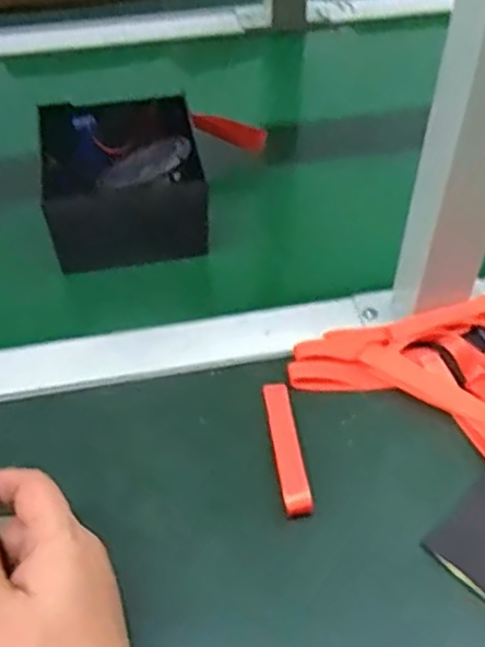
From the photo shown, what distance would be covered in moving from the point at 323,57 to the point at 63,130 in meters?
0.413

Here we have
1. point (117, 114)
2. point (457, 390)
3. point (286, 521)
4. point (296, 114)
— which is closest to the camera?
point (286, 521)

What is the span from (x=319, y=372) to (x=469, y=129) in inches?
6.97

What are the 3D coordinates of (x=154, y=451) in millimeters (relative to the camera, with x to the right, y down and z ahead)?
(-54, 79, 458)

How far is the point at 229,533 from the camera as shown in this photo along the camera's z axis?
1.392 ft

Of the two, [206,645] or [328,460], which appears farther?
[328,460]

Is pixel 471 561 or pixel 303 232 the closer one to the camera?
pixel 471 561

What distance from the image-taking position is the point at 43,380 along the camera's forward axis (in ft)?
1.664

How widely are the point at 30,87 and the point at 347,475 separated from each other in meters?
0.642

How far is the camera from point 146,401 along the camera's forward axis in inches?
18.99

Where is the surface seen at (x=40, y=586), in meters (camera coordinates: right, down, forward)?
(-0.091, 0.118, 0.333)

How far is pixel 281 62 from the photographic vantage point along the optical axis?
83.3 cm

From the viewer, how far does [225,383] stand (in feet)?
1.617

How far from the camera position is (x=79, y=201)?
52.9 cm

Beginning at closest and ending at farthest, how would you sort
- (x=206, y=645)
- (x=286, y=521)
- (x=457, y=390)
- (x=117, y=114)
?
1. (x=206, y=645)
2. (x=286, y=521)
3. (x=457, y=390)
4. (x=117, y=114)

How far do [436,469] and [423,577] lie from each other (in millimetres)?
69

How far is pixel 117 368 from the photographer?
0.498 metres

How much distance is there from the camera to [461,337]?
491mm

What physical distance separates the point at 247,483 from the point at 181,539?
0.050m

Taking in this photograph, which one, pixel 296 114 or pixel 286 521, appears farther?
pixel 296 114

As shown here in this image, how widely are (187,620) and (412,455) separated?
16.8 cm

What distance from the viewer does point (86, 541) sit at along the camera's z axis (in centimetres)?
35.1

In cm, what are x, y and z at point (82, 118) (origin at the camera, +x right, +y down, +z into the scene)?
(-12.1, -15.4, 56.6)
